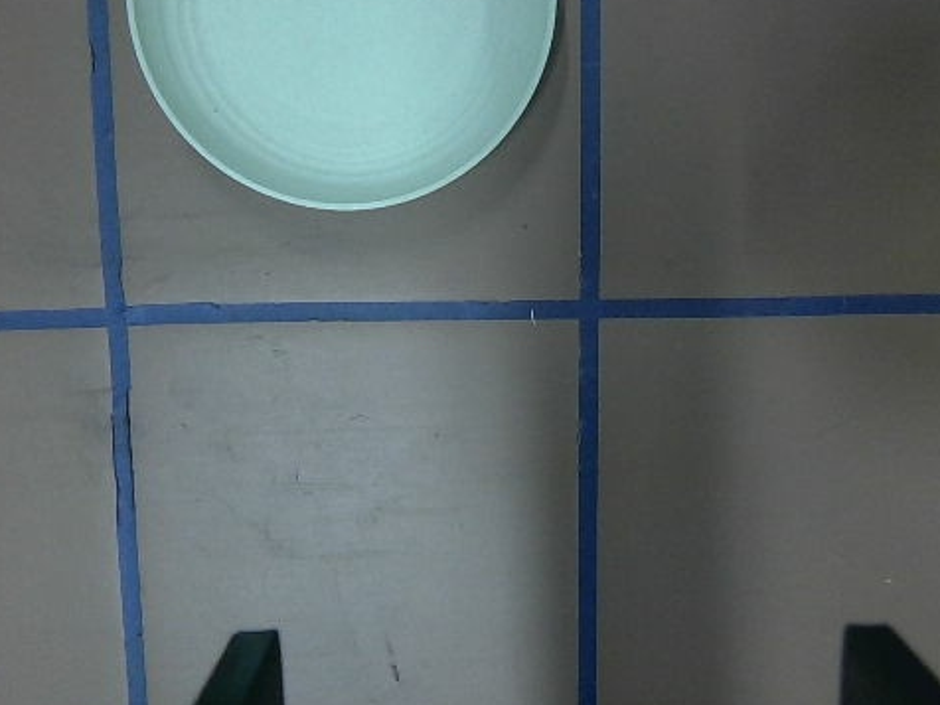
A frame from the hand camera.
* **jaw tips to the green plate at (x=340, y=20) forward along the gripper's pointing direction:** 0.307 m
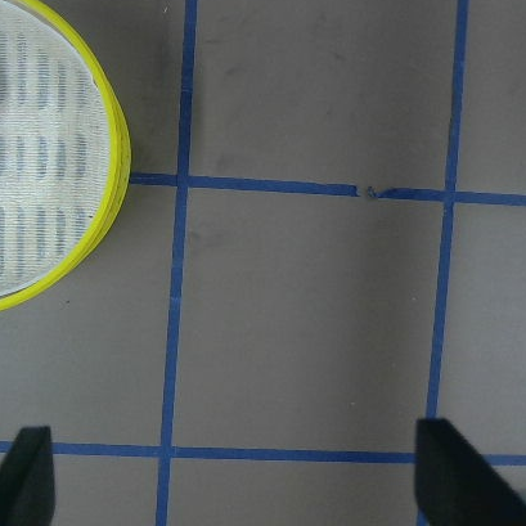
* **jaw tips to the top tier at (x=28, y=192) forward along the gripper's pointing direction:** 0.265 m
